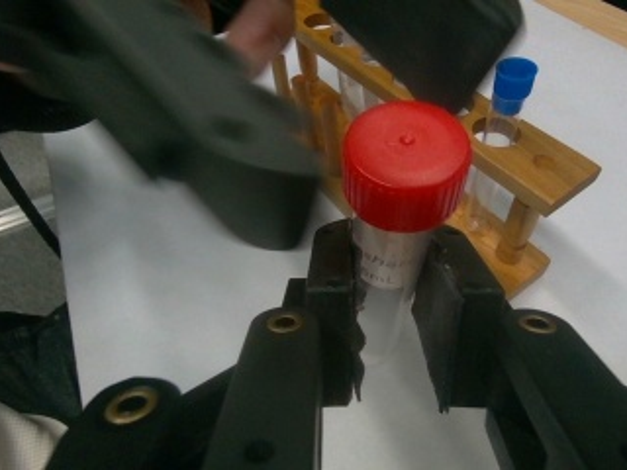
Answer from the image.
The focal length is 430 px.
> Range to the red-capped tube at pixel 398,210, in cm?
5.9 centimeters.
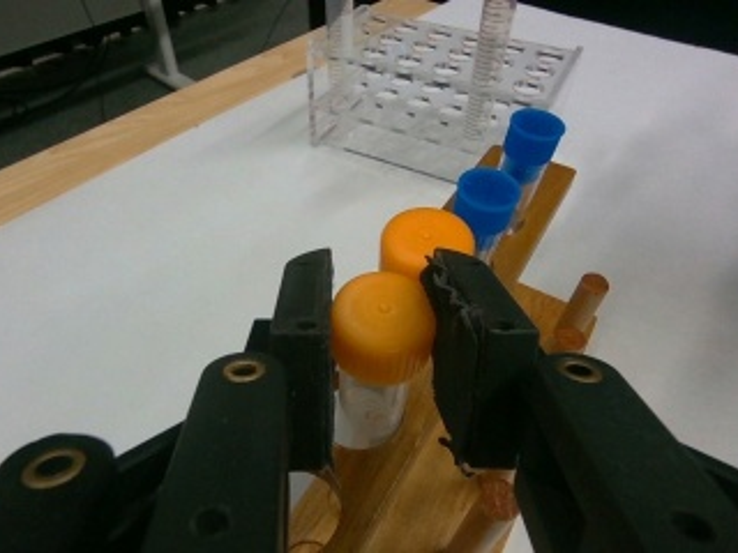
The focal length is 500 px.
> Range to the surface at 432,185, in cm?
33.5 centimeters.
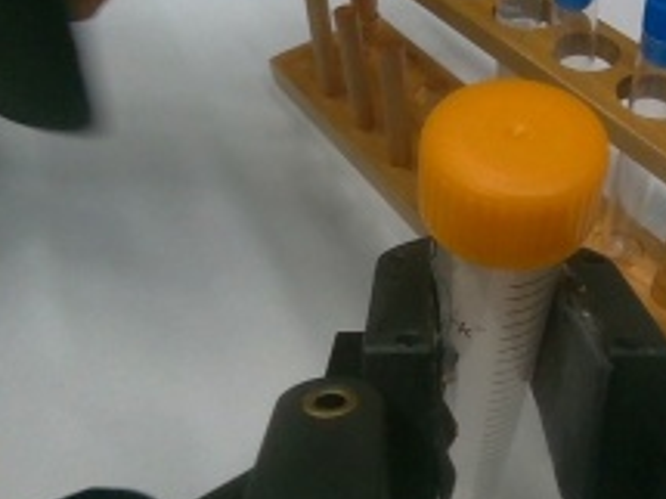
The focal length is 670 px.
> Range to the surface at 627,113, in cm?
19.1 centimeters.
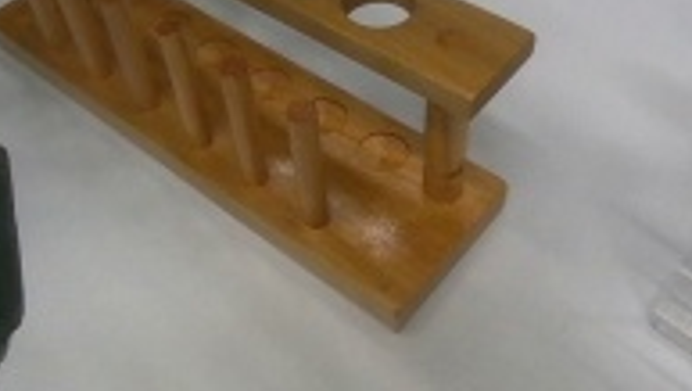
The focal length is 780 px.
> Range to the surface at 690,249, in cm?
28.3 centimeters.
